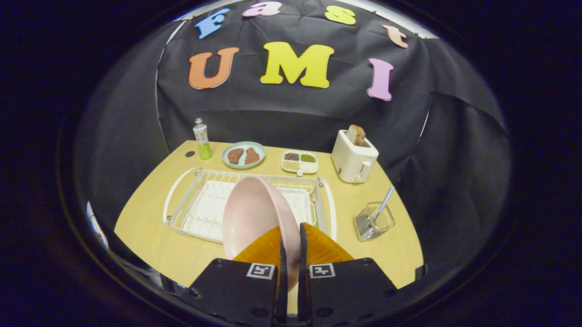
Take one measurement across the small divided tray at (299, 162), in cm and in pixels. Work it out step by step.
True size: about 16.7 cm
Edge pixels: (281, 161), (318, 165)
Size in the image = sqrt((318 - 281)^2 + (165 - 161)^2) = 37 px
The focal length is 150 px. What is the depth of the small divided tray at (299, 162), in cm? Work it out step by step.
Depth = focal length * true size / size in the image = 150 * 16.7 / 37 = 67.7 cm
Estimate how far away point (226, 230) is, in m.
0.23
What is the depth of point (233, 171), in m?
0.58
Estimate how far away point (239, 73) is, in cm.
55.9
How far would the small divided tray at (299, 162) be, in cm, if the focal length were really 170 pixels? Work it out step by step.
Depth = focal length * true size / size in the image = 170 * 16.7 / 37 = 76.7 cm
